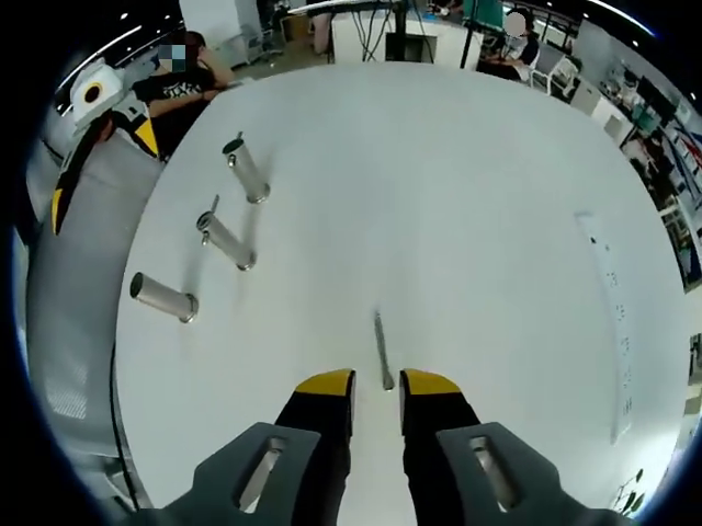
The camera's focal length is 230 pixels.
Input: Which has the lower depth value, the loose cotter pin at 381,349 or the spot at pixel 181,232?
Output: The loose cotter pin at 381,349.
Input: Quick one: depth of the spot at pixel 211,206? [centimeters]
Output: ~19.9 cm.
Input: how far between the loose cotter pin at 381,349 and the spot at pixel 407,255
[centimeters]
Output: ~7.0 cm.
